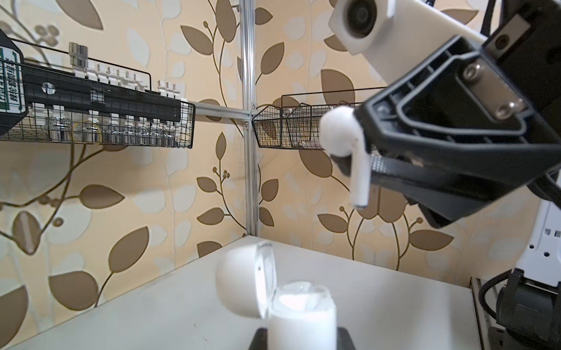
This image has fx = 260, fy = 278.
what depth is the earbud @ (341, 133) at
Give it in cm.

8.7 cm.

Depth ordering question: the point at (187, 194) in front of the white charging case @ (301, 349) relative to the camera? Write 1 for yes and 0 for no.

0

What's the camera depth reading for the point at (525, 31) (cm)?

10.9 cm.

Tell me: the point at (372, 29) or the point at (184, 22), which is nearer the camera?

The point at (372, 29).

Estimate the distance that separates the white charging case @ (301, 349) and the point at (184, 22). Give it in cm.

84.5 cm.

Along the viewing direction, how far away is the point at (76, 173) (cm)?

56.0 cm.

